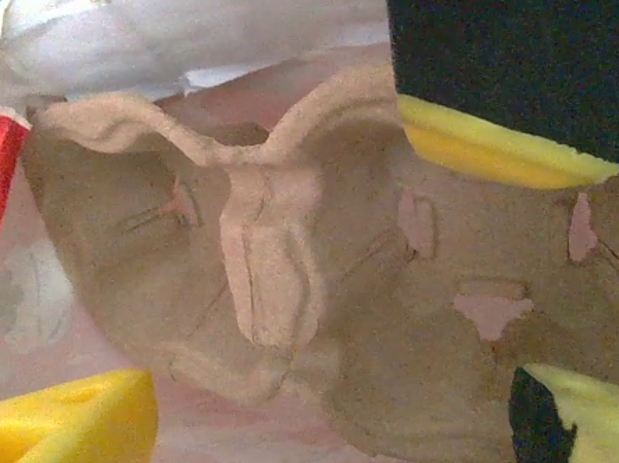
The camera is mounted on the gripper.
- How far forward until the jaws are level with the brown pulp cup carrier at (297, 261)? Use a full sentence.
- The along-axis distance from the fingertips to the brown pulp cup carrier at (297, 261) works out to 0.044 metres.
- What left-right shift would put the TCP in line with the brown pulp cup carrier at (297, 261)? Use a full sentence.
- Measured left/right from the fingertips, the brown pulp cup carrier at (297, 261) sits 0.007 metres to the left.
